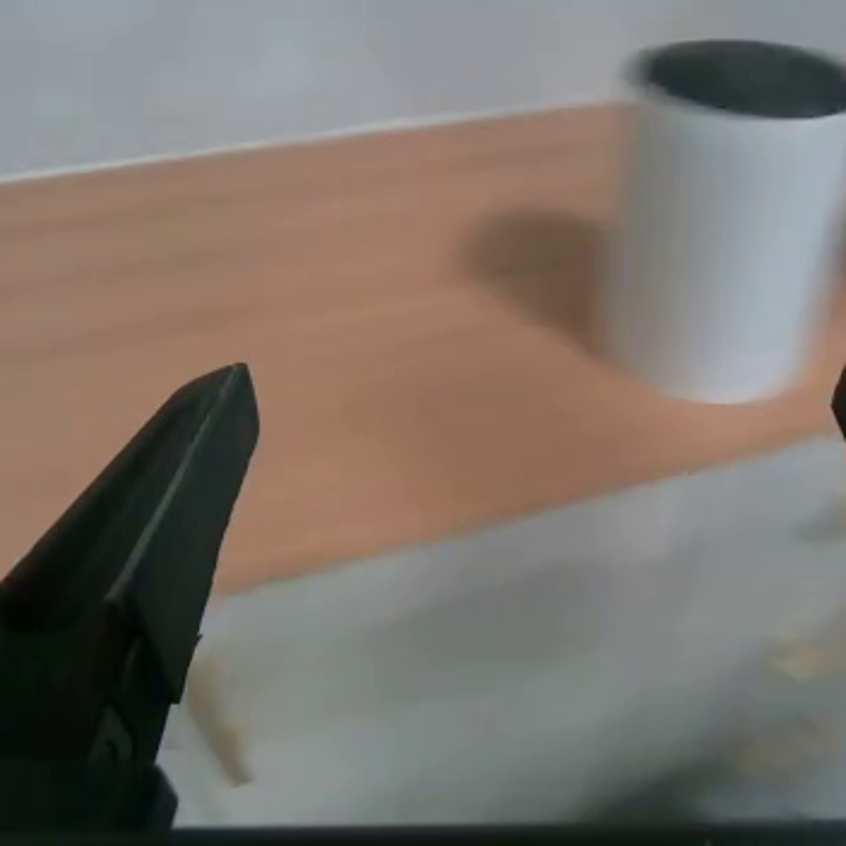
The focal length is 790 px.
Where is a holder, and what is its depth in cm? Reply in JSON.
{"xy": [724, 210], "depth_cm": 44.5}
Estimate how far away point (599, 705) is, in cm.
80.2
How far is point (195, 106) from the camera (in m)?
0.83
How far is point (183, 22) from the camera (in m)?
0.78
